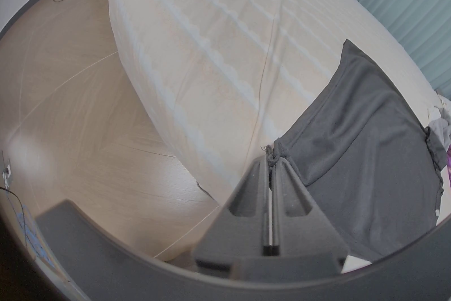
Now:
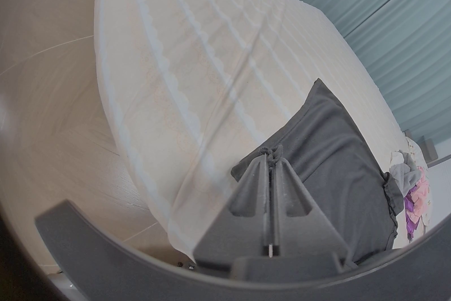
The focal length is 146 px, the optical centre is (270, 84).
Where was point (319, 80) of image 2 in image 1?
[347, 40]
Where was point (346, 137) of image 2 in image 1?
[384, 92]
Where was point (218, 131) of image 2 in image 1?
[271, 94]
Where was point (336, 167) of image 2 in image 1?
[382, 120]
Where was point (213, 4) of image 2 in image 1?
out of view
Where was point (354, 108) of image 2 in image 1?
[385, 66]
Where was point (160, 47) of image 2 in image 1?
[195, 29]
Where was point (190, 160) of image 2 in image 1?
[252, 125]
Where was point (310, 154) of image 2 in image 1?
[358, 107]
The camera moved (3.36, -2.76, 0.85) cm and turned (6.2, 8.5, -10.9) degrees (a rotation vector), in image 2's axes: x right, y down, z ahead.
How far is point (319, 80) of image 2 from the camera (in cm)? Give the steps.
In image 1: (347, 40)
Lens distortion: too large to triangulate
Estimated depth ≈ 37.4 cm
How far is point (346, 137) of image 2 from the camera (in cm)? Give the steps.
In image 1: (384, 92)
Lens distortion: too large to triangulate
Estimated depth ≈ 32.0 cm
